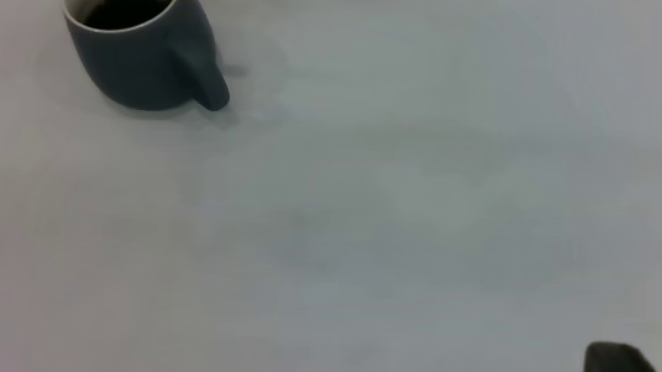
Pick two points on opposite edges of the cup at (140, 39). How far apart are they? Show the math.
True size ~ 9.2 cm
Edges: (83, 63), (204, 13)
Size in pixels = sqrt((204 - 83)**2 + (63 - 13)**2) = 131 px
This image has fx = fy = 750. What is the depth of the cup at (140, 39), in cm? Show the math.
Depth = focal length * true size / size in pixels = 750 * 9.2 / 131 = 52.7 cm
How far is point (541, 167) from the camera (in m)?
0.55
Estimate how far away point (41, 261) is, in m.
0.52
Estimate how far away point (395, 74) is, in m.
0.59
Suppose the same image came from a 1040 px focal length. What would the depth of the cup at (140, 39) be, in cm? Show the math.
Depth = focal length * true size / size in pixels = 1040 * 9.2 / 131 = 73.0 cm
